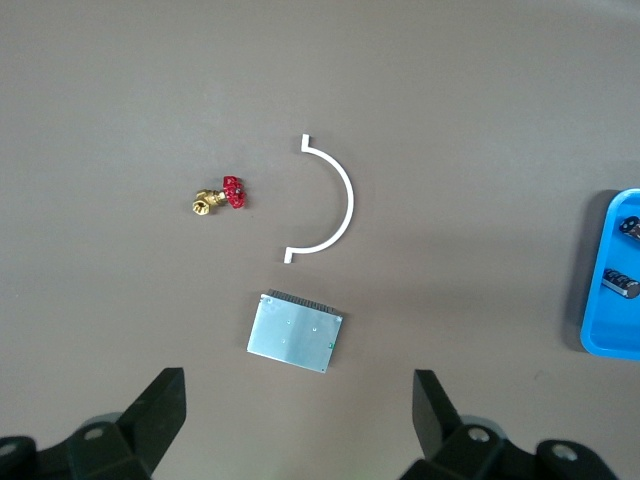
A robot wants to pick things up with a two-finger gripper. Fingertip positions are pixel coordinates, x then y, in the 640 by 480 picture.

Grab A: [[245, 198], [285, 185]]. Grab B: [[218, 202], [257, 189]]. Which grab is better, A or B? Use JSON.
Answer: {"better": "B", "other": "finger_hits_object"}

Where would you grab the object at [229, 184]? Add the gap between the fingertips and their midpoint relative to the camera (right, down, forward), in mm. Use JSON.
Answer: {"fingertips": [[216, 195], [257, 186]], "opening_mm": 66, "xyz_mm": [-133, -81, 597]}

